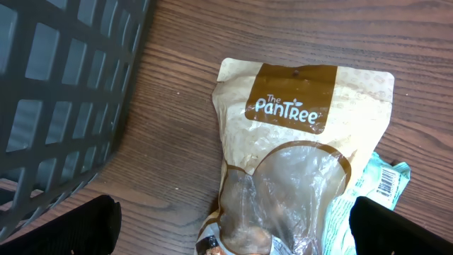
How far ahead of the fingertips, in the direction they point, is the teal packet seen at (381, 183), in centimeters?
About 10.0 cm

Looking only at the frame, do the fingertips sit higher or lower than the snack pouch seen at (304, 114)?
Lower

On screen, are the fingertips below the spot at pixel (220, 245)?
No

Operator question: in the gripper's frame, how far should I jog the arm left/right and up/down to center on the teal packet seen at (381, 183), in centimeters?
Right 14.6 cm, then down 6.9 cm

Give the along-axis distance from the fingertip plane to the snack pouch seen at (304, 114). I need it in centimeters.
About 10.9 cm

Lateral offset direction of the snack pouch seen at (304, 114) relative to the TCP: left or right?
Right

